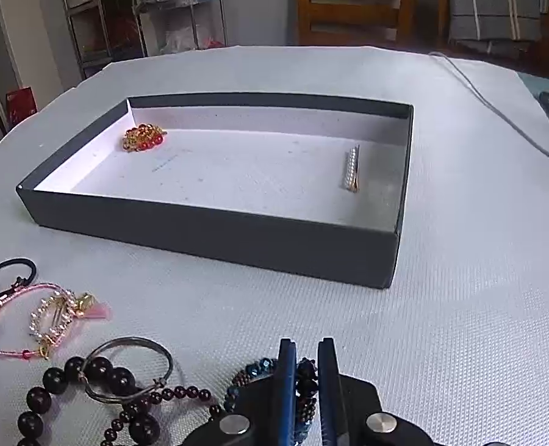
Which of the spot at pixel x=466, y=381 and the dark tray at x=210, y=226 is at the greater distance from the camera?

dark tray at x=210, y=226

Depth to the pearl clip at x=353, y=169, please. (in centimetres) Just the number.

28.2

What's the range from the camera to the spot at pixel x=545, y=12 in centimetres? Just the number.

76.9

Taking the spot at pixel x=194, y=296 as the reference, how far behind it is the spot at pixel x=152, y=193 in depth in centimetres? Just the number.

8.2

